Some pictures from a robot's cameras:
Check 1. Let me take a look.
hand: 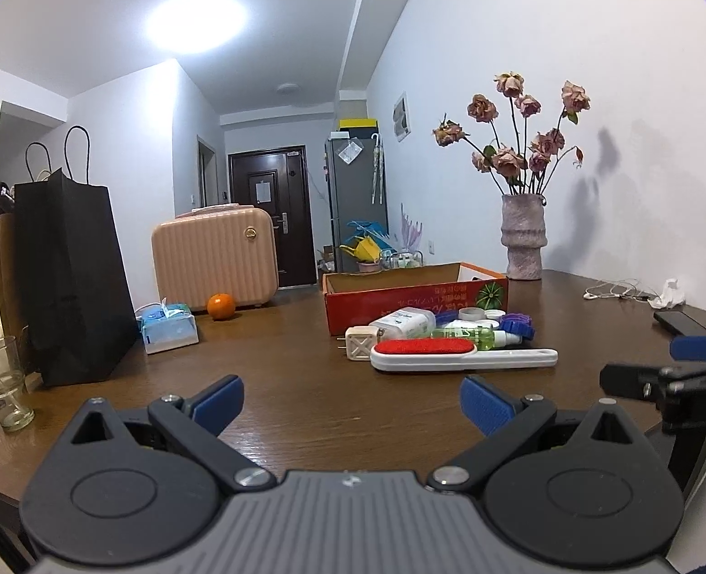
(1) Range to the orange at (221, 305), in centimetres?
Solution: 69.8
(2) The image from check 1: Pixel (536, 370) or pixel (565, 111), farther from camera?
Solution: pixel (565, 111)
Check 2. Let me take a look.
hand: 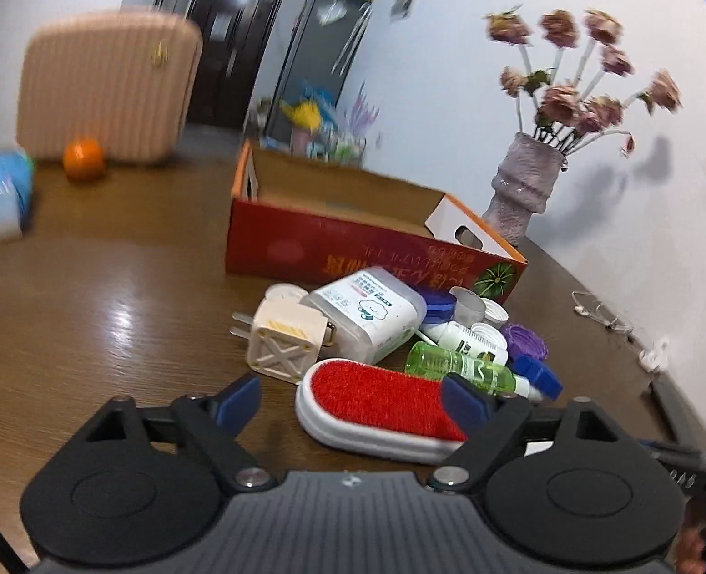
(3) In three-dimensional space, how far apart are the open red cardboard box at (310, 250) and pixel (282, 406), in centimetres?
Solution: 14.2
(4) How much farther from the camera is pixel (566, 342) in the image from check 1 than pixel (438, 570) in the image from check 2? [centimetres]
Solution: 39.0
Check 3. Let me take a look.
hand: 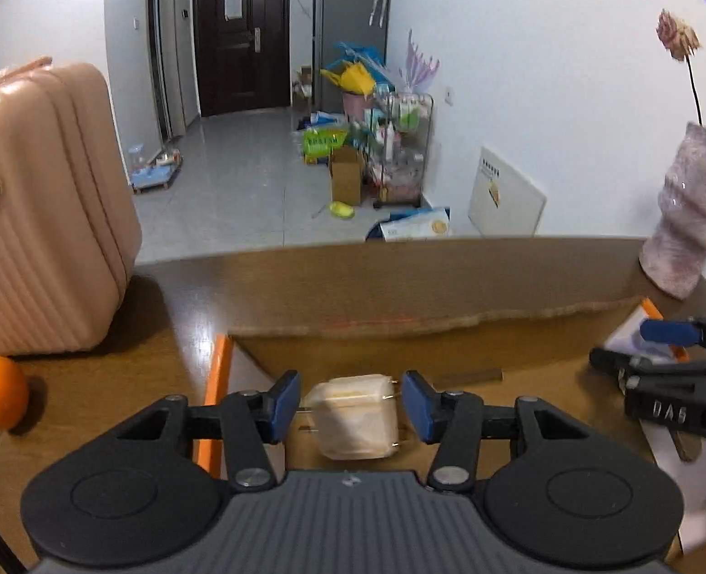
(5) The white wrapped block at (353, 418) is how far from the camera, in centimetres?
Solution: 17.5
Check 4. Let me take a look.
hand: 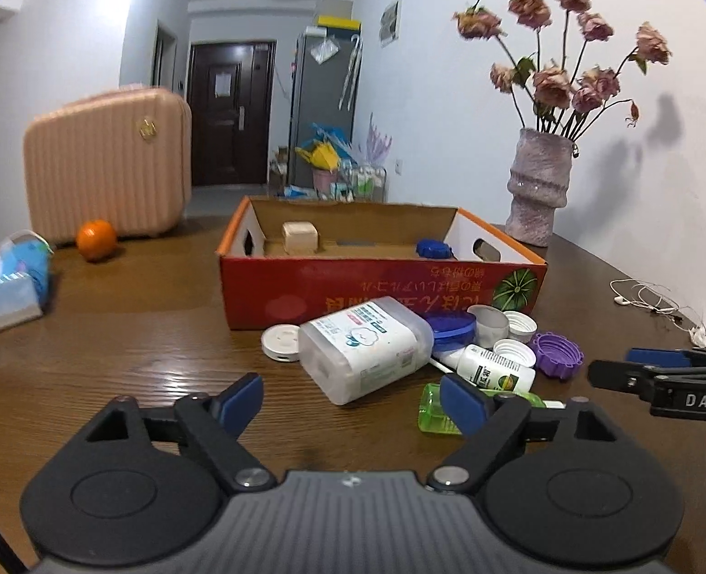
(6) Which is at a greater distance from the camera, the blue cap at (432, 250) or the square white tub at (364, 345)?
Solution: blue cap
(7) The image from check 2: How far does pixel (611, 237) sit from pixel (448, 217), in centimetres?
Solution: 46.9
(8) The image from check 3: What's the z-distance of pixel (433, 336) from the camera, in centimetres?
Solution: 20.2
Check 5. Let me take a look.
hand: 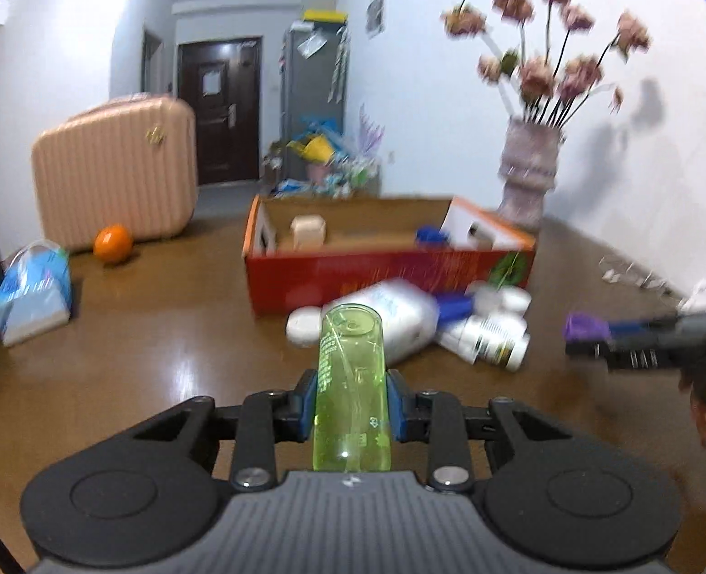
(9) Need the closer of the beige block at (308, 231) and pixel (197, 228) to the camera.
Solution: beige block at (308, 231)
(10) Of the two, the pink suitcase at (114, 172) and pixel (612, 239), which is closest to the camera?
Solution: pink suitcase at (114, 172)
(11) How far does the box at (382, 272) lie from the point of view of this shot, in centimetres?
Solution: 33.2
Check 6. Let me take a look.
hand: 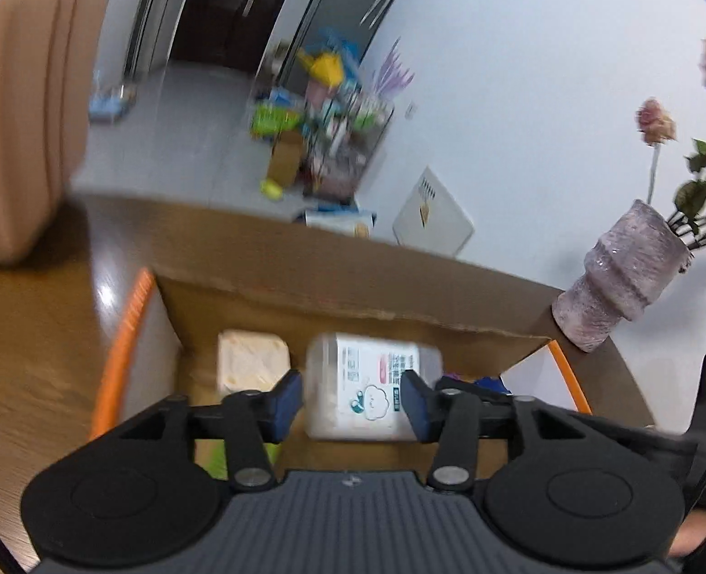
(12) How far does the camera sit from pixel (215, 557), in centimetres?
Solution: 3.5
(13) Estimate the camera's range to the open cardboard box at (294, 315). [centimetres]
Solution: 20.4
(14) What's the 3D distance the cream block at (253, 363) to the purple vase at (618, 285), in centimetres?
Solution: 47.3
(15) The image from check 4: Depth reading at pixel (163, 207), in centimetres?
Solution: 45.9
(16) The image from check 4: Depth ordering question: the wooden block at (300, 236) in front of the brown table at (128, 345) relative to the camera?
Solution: Nope.
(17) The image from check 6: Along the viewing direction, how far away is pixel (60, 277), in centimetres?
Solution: 19.3
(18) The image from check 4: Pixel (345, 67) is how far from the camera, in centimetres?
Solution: 257.8
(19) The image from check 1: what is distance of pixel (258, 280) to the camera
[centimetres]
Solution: 78.2
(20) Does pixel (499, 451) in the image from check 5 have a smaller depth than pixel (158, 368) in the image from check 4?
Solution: Yep.
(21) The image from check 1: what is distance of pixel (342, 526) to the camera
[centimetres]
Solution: 4.4
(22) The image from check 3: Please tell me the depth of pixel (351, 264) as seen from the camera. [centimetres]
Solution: 34.0
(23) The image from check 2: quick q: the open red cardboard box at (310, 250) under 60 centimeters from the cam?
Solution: Yep.
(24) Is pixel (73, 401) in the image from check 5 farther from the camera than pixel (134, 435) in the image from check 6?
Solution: Yep.
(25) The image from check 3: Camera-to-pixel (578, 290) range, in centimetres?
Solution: 32.6
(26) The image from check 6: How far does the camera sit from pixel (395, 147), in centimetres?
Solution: 157.5
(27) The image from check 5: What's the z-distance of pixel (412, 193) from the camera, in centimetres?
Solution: 172.4
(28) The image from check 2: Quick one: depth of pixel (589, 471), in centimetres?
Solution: 4.9
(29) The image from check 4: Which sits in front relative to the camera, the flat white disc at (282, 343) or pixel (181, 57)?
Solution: flat white disc at (282, 343)
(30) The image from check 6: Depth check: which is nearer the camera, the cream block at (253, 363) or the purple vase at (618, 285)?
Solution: cream block
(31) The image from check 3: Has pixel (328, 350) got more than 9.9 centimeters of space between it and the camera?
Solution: Yep.
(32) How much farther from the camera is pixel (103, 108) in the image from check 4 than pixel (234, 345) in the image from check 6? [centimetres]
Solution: 16.4
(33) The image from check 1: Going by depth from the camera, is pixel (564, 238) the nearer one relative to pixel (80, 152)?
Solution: Yep.
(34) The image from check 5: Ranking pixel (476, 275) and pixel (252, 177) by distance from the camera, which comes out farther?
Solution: pixel (252, 177)
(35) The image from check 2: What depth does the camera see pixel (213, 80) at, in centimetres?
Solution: 361.0
